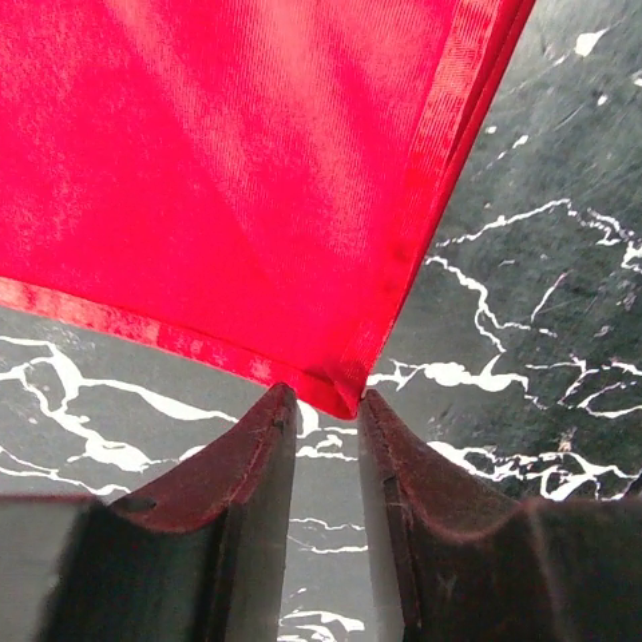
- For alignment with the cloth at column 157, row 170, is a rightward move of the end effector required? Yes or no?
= No
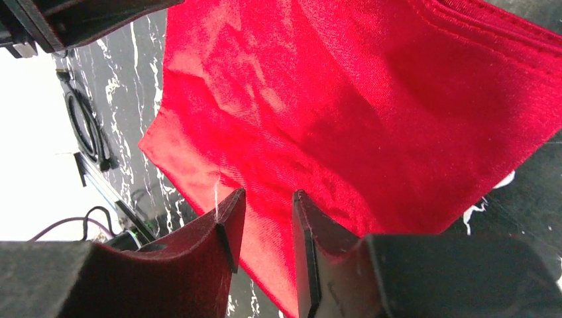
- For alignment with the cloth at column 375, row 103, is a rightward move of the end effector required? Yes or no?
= Yes
